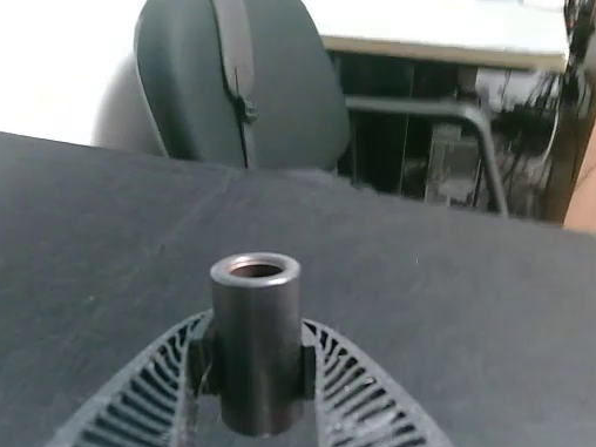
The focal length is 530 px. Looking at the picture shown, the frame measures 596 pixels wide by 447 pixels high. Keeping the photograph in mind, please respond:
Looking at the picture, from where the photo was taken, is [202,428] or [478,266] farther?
[478,266]

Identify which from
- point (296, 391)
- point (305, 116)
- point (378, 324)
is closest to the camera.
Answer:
point (296, 391)

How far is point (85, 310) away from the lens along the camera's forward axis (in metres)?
0.333

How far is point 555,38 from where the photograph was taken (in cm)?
93.1

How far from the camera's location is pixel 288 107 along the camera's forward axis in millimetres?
852

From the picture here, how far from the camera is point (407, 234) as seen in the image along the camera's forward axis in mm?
409

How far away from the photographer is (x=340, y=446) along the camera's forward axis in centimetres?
8.5

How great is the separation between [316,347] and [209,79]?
2.062 ft

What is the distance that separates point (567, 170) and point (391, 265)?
1181mm

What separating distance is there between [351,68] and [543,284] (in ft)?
2.573

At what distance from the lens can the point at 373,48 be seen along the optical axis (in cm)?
95.9

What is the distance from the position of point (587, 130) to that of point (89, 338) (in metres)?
1.263

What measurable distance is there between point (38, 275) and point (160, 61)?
35.9cm

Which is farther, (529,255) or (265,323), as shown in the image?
(529,255)

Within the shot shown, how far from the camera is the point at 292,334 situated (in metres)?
0.113

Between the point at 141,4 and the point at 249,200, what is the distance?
1.497 feet

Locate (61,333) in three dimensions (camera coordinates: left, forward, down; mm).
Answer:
(142, 315, 66)

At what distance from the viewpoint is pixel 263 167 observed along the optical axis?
798 millimetres

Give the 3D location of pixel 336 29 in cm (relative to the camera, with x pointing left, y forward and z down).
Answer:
(-7.0, 99.9, -35.8)

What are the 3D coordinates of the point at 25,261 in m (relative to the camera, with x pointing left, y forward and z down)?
(0.196, 0.378, 0.027)

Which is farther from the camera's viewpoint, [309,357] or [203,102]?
[203,102]

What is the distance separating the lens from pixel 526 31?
3.203 feet

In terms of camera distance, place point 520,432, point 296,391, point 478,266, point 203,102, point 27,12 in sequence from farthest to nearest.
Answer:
1. point 203,102
2. point 27,12
3. point 478,266
4. point 520,432
5. point 296,391
